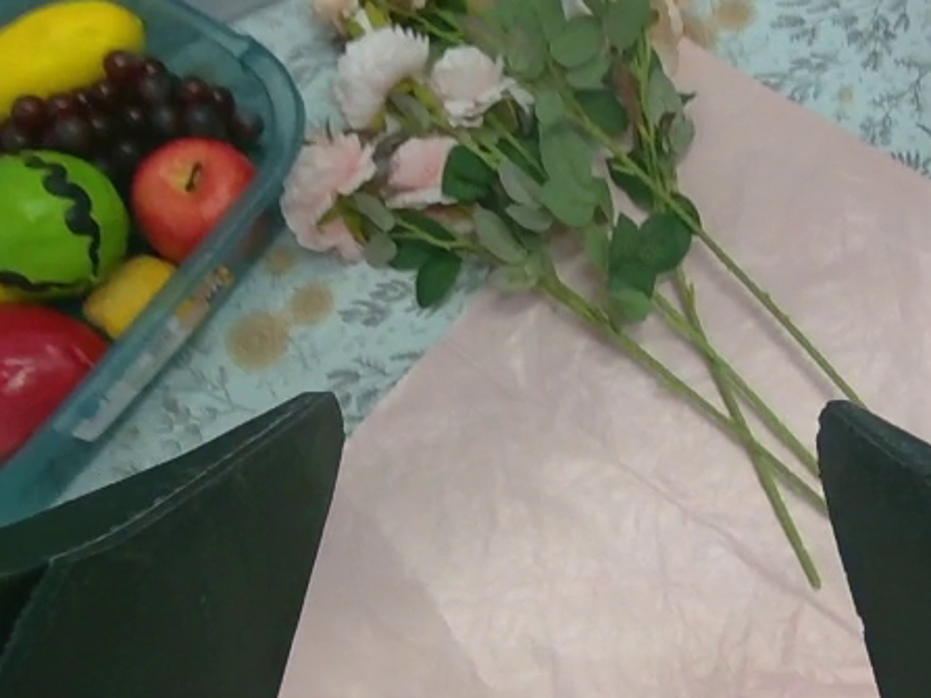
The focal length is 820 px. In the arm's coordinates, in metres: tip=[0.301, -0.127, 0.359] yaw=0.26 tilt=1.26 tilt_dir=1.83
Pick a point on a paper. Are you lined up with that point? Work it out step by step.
Paper: at (561, 615)
Spot straight below the gripper: (591, 570)
Gap right in the image ~ -0.017 m
Gap up in the image ~ -0.024 m
Image right, in the arm's axes = (cos(yaw), sin(yaw)) = (cos(0.26), sin(0.26)) = (0.966, 0.257)
Image up, in the arm's axes = (-sin(yaw), cos(yaw)) = (-0.257, 0.966)
Move = gap right * image right + gap up * image up = -0.017 * (0.966, 0.257) + (-0.024) * (-0.257, 0.966) = (-0.010, -0.028) m
Target = tip + move = (0.301, -0.127) + (-0.010, -0.028) = (0.291, -0.155) m
Length of the move = sqrt((-0.010)**2 + (-0.028)**2) = 0.030 m
Lined up (within 0.02 m)? 0.030 >= 0.02, so no
